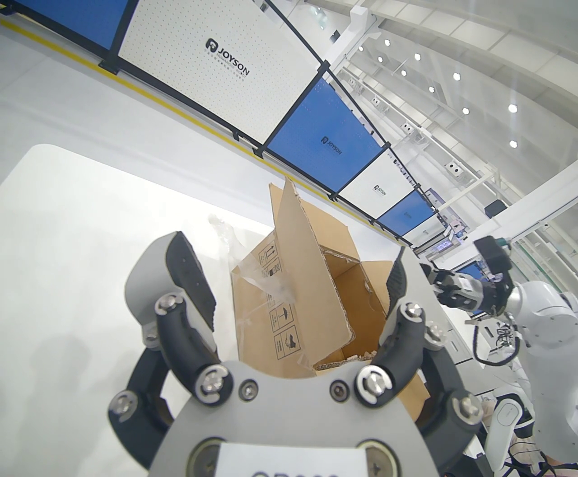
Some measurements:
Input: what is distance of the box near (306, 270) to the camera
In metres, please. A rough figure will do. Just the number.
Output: 0.28
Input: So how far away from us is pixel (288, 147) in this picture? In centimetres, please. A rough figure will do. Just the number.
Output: 259
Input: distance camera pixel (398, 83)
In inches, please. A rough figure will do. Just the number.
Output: 237
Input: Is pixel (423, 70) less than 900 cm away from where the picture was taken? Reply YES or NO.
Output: YES
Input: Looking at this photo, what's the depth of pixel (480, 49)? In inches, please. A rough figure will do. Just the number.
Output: 149
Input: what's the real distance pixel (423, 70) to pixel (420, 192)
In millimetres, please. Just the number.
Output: 4076
